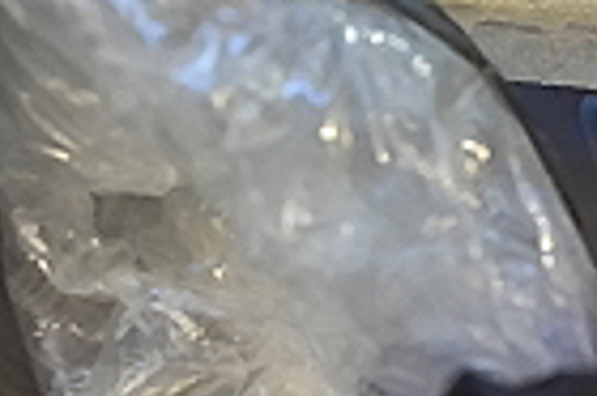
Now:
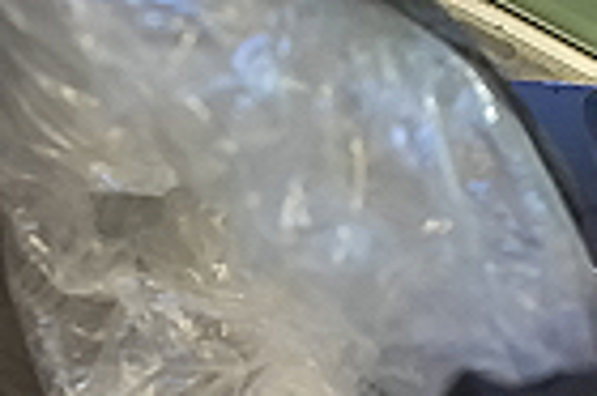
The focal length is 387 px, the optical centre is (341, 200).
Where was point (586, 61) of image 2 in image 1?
out of view
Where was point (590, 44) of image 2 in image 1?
out of view
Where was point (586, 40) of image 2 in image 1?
out of view
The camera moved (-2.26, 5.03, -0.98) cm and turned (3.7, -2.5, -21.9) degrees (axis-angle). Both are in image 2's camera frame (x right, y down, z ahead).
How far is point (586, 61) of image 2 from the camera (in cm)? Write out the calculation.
Match in image 1: out of view, so can't triangulate
Depth ~ 95.8 cm
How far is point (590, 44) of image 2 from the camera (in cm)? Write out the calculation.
Match in image 1: out of view, so can't triangulate
Depth ~ 96.8 cm
